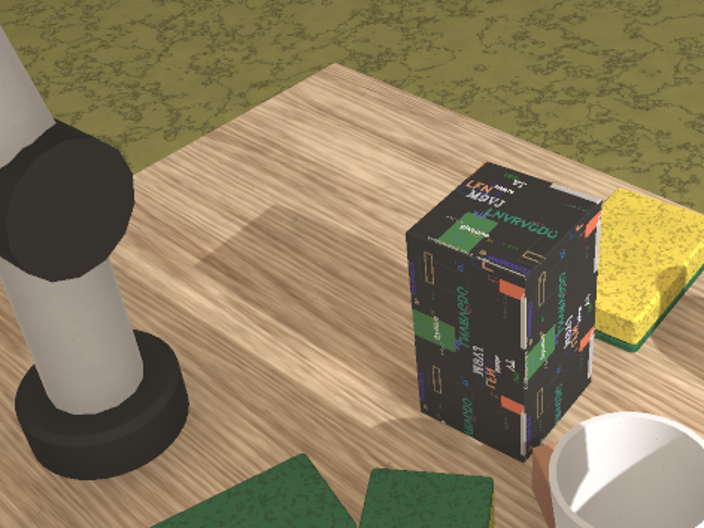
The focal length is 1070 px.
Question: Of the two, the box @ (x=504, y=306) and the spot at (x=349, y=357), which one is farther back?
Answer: The spot at (x=349, y=357)

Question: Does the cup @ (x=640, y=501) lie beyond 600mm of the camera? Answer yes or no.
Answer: No

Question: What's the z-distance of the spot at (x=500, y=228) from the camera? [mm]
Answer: ~508mm

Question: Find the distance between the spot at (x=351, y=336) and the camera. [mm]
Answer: ~649mm

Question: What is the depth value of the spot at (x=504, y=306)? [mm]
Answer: ~498mm

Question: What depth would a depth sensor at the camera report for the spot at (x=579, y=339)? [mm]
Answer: ~560mm

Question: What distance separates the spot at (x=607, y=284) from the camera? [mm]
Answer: ~622mm

